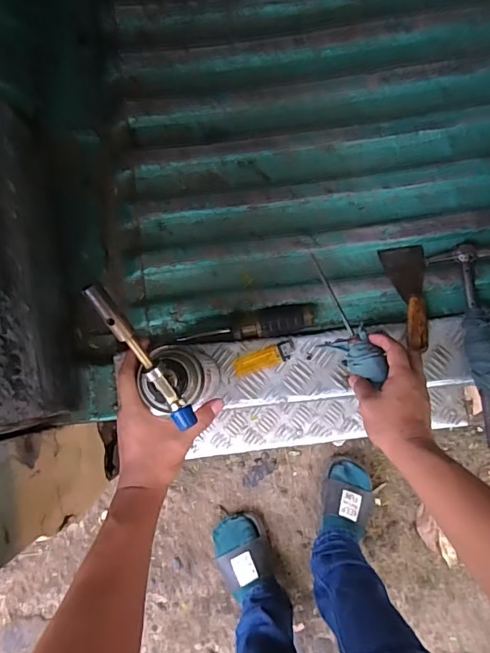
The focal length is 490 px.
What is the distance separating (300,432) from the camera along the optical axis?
2.862 ft

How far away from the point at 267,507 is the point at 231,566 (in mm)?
140

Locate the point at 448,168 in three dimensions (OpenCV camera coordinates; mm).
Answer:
(273, -212, 652)

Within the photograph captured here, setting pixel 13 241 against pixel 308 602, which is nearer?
pixel 13 241

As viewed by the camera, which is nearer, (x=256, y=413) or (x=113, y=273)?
(x=113, y=273)

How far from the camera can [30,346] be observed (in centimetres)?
51.6

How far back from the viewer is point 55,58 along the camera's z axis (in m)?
0.646

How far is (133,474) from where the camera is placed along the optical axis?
46.1 centimetres

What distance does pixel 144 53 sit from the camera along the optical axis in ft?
2.217

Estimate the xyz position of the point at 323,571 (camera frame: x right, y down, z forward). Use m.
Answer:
(0.150, 0.467, 0.928)

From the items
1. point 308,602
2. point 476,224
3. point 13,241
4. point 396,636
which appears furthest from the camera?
point 308,602

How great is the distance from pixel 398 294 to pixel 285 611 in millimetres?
682

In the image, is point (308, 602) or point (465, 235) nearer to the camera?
point (465, 235)

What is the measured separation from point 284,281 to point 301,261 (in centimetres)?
3.4

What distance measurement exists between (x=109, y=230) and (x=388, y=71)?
43.7 cm

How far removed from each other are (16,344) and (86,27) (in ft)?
1.521

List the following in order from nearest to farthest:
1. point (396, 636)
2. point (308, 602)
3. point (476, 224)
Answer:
1. point (476, 224)
2. point (396, 636)
3. point (308, 602)

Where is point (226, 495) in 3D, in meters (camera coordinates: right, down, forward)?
(-0.042, 0.373, 1.076)

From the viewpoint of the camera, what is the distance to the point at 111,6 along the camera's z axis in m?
0.673

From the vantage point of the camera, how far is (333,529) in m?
0.988

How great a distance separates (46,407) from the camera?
0.520 m

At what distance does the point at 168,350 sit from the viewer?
0.479 meters

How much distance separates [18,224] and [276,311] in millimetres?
322
